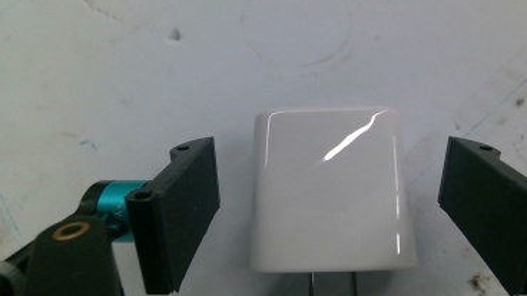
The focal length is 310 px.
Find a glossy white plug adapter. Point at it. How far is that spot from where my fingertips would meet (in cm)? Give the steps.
Where the fingertips would meet: at (328, 173), depth ≈ 11.4 cm
Glossy white plug adapter: at (332, 225), depth ≈ 8.6 cm
Forward = object depth - fingertip depth = 8.6 - 11.4 = -2.8 cm
Right of the fingertips ≈ -0.1 cm
Down from the fingertips ≈ 1.3 cm
Straight-line distance = √(forward² + right² + down²) = √((-2.8)² + (-0.1)² + 1.3²) = 3.1 cm
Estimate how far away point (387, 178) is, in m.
0.09
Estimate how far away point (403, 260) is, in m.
0.08
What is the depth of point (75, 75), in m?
0.13
